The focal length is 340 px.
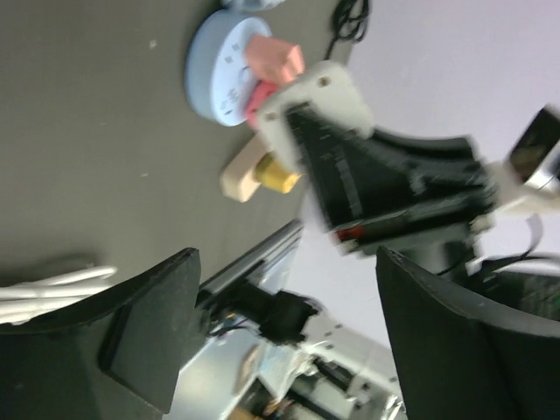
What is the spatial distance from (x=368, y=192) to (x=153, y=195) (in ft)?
0.681

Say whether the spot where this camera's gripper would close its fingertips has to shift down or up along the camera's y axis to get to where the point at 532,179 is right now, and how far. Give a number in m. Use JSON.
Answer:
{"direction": "up", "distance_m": 0.038}

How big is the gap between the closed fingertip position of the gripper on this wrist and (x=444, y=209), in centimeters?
10.6

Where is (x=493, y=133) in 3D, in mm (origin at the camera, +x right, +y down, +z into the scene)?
(405, -149, 655)

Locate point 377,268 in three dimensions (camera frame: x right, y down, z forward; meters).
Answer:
(0.038, 0.024, 0.141)

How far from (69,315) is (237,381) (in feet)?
3.105

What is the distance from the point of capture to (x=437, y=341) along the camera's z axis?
8.4cm

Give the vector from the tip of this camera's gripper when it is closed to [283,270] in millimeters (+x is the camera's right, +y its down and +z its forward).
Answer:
(-5, 136, 732)

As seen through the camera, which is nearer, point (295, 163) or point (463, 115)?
point (295, 163)

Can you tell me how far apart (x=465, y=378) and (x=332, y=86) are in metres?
0.167

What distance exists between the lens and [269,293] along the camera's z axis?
1.988 feet

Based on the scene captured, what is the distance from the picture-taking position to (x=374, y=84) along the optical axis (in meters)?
0.719

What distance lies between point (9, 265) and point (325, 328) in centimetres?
43.2

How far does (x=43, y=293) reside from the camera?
219 millimetres

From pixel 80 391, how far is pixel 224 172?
0.364 metres

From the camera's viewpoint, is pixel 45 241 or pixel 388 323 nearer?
pixel 388 323

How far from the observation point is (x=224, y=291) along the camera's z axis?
57.2 centimetres

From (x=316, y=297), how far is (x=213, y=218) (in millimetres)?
566

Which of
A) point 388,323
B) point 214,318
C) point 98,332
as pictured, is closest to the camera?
point 98,332

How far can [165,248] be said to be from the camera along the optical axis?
0.377 metres

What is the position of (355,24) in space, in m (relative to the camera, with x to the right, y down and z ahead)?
(0.115, -0.300, 0.548)

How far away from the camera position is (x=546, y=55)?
0.593 meters

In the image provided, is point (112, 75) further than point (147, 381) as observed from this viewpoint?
Yes

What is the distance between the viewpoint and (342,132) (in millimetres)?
205

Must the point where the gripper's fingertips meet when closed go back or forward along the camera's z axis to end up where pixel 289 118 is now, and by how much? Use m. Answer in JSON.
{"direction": "forward", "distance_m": 0.059}

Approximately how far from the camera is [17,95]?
0.186 metres

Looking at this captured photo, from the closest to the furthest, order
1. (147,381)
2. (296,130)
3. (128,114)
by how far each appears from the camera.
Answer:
(147,381)
(296,130)
(128,114)
